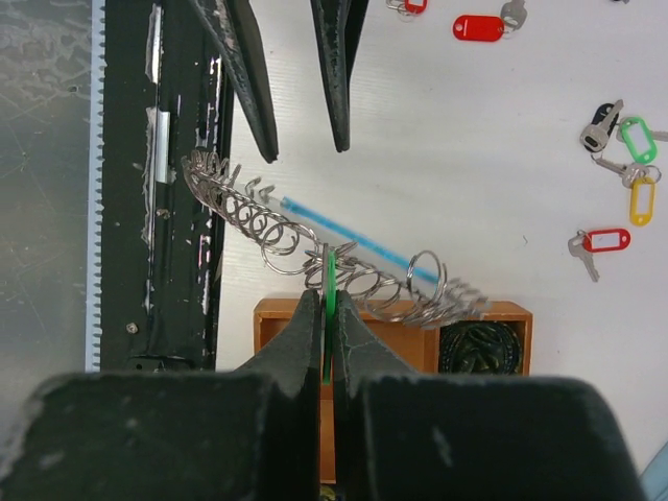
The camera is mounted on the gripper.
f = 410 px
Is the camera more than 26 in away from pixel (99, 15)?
no
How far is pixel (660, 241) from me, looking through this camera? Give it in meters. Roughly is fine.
roughly 0.41 m
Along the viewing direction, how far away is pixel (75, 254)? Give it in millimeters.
roughly 418 mm
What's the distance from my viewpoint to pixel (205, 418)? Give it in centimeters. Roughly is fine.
roughly 3 cm
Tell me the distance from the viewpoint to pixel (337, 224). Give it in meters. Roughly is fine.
roughly 0.41 m
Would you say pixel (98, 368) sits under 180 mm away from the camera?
no
